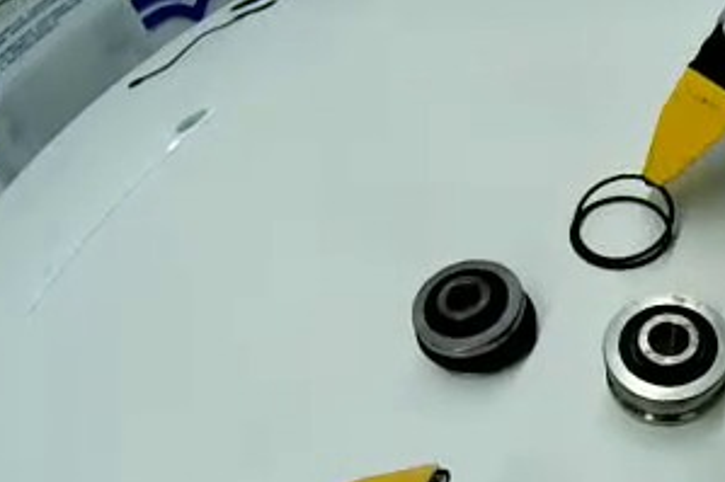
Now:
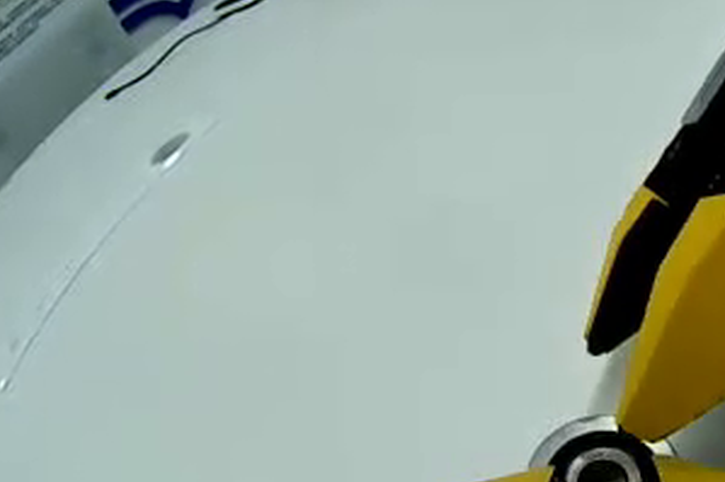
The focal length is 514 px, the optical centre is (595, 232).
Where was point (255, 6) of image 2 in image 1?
[269, 7]
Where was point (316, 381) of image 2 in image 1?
[295, 269]
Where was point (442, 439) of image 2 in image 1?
[377, 300]
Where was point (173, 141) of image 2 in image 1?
[191, 117]
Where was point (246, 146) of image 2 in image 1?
[258, 118]
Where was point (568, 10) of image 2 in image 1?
[531, 10]
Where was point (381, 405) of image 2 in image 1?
[339, 281]
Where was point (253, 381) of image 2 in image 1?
[249, 273]
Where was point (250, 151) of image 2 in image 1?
[262, 121]
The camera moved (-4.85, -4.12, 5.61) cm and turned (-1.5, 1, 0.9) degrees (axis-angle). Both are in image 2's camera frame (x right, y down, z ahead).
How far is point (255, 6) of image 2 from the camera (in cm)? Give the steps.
Same point in image 1: (269, 7)
Lens distortion: too large to triangulate
Depth ≈ 58.9 cm
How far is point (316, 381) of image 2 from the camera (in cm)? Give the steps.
Same point in image 1: (295, 269)
Lens distortion: too large to triangulate
Depth ≈ 16.7 cm
